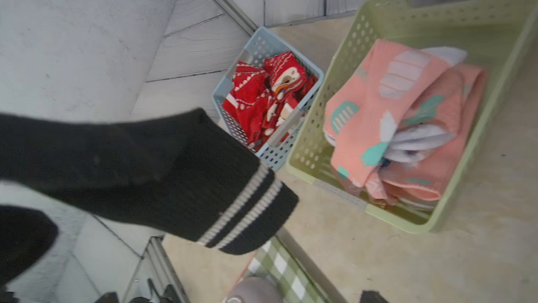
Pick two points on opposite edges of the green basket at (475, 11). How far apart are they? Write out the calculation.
Physical span ≈ 22.1 cm
Opposite edges: (350, 29), (500, 104)
Span in pixels = √((500 - 350)² + (104 - 29)²) = 168 px
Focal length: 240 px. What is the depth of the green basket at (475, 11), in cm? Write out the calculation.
Depth = focal length · physical span / span in pixels = 240 · 22.1 / 168 = 31.6 cm
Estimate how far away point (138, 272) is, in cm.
80.9
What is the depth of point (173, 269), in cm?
68.3
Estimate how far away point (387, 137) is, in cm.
28.8
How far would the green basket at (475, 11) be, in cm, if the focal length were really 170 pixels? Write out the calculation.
Depth = focal length · physical span / span in pixels = 170 · 22.1 / 168 = 22.4 cm
